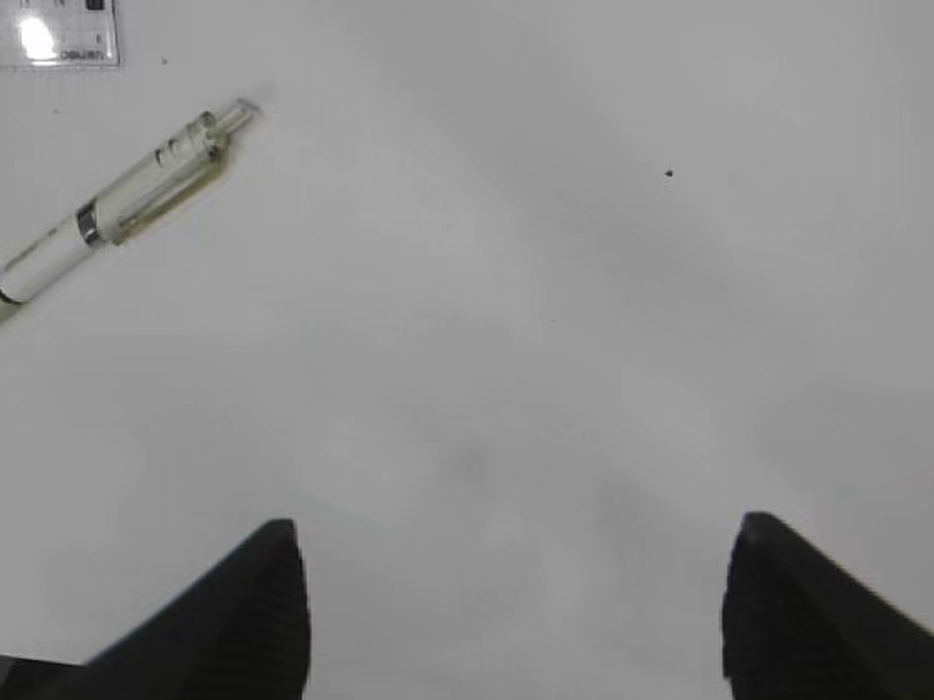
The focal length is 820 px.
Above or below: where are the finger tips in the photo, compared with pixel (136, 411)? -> Below
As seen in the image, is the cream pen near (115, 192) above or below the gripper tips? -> Above
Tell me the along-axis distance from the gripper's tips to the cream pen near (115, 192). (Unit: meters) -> 0.147 m
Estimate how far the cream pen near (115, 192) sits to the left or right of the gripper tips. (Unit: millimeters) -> Left: 114 mm
